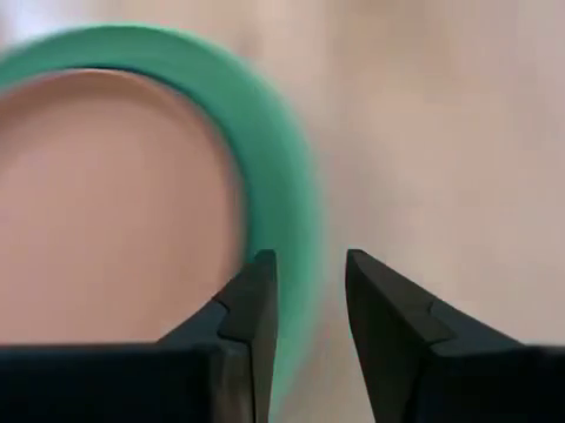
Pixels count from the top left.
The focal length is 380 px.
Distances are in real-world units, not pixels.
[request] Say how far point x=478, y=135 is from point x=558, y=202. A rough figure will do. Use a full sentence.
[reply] The actual distance between point x=478, y=135 and point x=558, y=202 is close to 52 mm.
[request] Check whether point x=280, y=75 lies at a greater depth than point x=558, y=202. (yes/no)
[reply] Yes
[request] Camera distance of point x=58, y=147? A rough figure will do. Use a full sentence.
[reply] The distance from the camera to point x=58, y=147 is 203 mm.
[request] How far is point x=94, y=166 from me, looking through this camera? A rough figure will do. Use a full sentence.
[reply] The distance between the lens and point x=94, y=166 is 199 mm.
